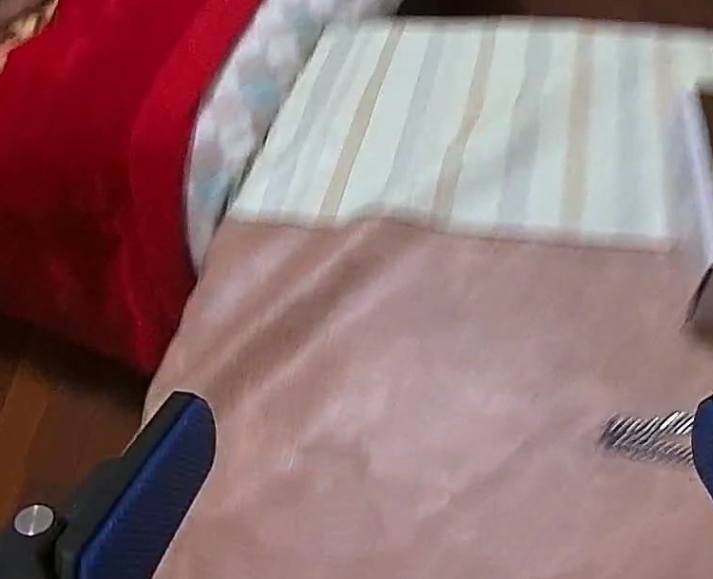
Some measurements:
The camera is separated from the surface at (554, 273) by 320 mm.
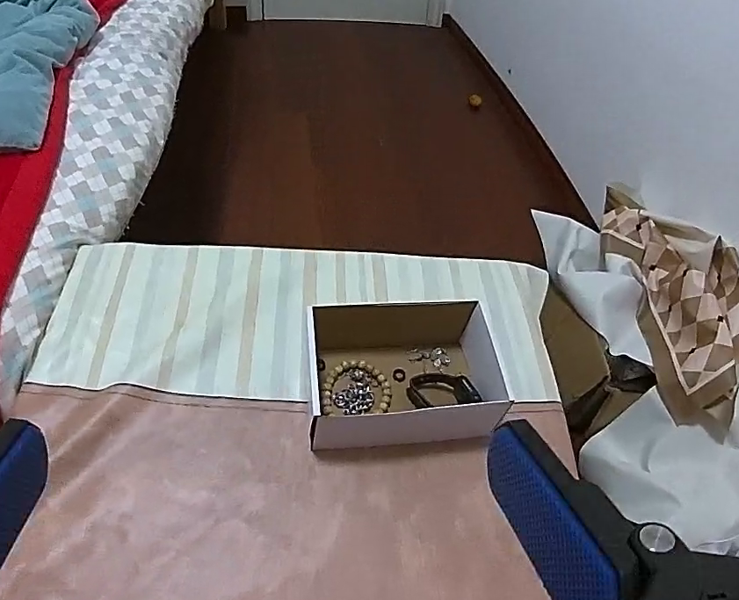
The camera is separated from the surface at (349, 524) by 455 mm.
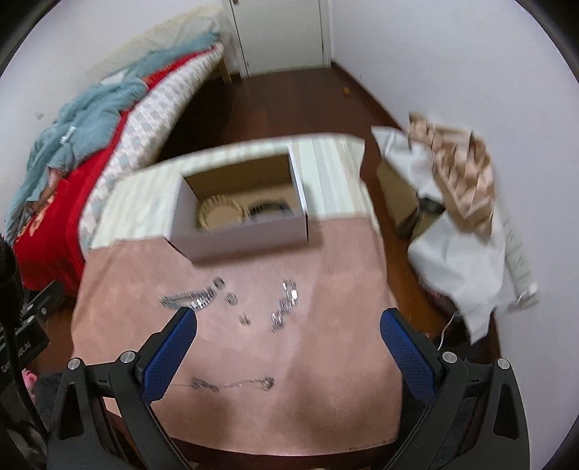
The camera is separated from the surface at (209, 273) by 307 mm.
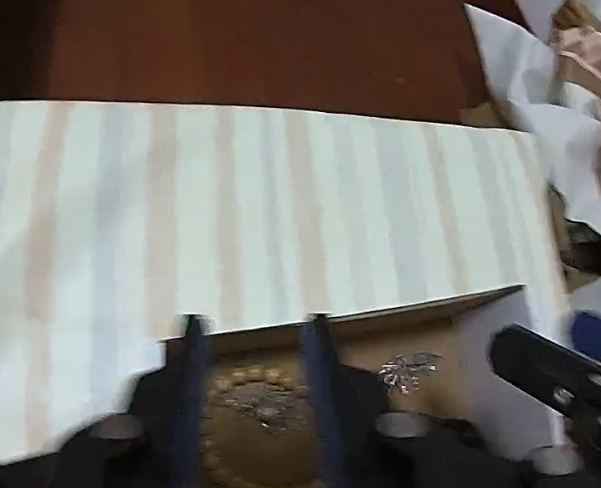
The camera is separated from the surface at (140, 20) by 846 mm.
